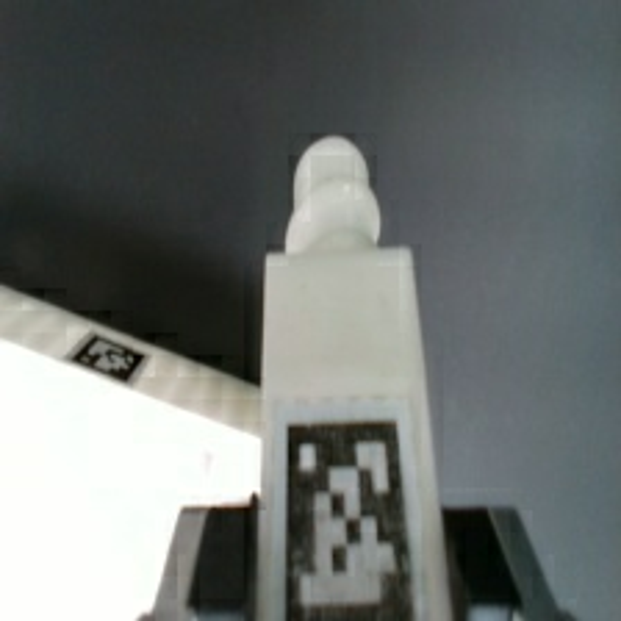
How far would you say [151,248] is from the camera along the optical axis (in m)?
0.175

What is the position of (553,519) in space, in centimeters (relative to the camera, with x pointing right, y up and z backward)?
(10.9, -5.5, -20.1)

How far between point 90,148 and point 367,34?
11.0 cm

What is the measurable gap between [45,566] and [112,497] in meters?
0.034

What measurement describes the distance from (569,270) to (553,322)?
14mm

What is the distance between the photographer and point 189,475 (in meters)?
0.184

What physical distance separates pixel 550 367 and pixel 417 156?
7.9 cm

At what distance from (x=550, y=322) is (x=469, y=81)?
0.068 m

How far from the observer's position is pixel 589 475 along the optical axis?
19.9 cm

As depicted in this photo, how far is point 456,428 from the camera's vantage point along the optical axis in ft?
0.628

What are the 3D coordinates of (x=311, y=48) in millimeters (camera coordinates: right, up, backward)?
(-1, 56, -170)

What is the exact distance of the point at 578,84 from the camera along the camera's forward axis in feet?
0.579

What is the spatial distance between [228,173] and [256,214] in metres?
0.014

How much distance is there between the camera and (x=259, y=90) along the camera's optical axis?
0.559ft

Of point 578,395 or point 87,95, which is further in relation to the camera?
point 578,395

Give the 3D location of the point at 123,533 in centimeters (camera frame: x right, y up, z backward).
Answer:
(-8.1, -5.4, -18.6)

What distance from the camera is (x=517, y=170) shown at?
0.179 meters

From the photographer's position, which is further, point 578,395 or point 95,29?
point 578,395

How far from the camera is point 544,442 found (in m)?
0.195

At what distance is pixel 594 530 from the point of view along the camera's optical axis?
203mm
